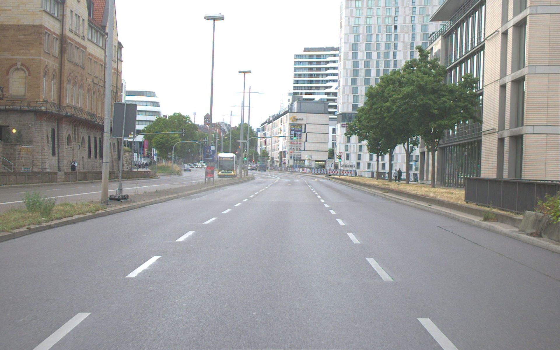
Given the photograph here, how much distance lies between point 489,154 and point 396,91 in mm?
8842

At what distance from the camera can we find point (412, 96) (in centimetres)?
6337

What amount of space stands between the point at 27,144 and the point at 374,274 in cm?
6855

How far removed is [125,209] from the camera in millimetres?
30685

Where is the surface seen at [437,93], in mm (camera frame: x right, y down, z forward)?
(10503, -5105, 65652)

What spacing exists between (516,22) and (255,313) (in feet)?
207

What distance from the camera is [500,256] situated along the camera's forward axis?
1652 centimetres

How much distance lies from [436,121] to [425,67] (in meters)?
3.71

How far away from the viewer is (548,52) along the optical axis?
61.0 m

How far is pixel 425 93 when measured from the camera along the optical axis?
63.5 metres

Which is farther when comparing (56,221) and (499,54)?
(499,54)

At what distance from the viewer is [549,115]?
60908mm

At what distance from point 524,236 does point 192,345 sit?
13046 millimetres

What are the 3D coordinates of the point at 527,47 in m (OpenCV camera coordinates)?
(16.47, -8.16, 65.96)

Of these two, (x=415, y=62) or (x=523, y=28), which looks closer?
(x=523, y=28)

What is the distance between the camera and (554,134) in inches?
2393

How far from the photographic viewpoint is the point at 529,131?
2477 inches

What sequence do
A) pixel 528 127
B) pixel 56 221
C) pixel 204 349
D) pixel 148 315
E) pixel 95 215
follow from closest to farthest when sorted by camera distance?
pixel 204 349, pixel 148 315, pixel 56 221, pixel 95 215, pixel 528 127

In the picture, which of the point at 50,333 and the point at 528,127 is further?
the point at 528,127

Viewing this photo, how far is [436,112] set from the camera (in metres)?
64.5

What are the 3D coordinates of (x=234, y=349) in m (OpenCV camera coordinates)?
(-0.36, 1.43, 8.06)

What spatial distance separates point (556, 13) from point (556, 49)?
215 cm

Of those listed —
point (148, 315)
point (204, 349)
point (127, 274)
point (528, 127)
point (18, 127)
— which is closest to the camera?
point (204, 349)
